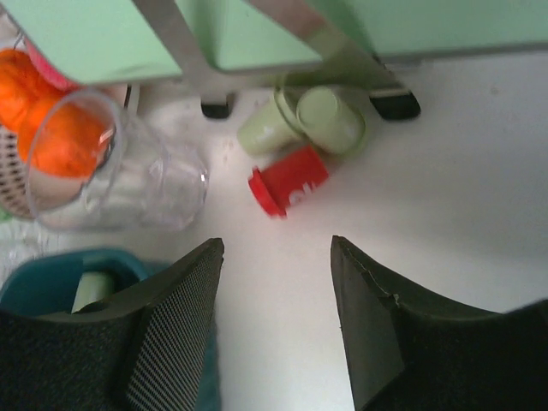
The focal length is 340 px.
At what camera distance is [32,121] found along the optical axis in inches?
10.36

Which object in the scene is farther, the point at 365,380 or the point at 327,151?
the point at 327,151

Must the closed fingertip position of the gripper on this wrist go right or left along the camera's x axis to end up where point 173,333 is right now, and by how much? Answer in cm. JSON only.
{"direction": "left", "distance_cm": 2.1}

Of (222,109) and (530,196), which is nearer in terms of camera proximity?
(530,196)

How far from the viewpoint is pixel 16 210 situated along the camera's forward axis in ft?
0.978

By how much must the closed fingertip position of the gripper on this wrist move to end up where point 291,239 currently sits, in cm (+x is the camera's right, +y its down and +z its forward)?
(1.5, 0.2, 6.9)

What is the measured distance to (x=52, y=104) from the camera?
0.844ft

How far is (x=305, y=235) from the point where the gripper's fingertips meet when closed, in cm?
6.9

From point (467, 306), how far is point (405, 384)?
0.073 ft

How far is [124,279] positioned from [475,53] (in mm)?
271

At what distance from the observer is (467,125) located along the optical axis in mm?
182

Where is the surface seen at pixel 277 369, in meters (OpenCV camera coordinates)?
(0.001, 0.101, 0.209)

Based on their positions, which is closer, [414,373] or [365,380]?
[414,373]

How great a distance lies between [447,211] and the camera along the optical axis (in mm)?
181

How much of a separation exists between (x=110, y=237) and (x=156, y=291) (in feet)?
0.766

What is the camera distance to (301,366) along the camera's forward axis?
0.203 meters

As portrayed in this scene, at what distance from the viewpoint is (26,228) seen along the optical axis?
34.6 centimetres

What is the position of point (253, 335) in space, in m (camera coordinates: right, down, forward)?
(-0.015, 0.083, 0.219)

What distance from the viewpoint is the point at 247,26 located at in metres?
0.166

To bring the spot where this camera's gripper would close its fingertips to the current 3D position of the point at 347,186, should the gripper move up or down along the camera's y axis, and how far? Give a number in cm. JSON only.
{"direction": "up", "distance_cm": 3.1}

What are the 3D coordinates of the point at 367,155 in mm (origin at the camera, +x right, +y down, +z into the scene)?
(55, -32, 204)

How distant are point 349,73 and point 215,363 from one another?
0.648 ft

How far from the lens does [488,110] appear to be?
7.05 inches

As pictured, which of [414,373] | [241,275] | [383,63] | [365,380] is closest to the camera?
[414,373]

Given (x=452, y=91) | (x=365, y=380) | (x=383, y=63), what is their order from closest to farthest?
1. (x=365, y=380)
2. (x=383, y=63)
3. (x=452, y=91)

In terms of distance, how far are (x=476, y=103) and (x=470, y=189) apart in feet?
0.158

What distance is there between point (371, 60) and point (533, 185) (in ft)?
0.335
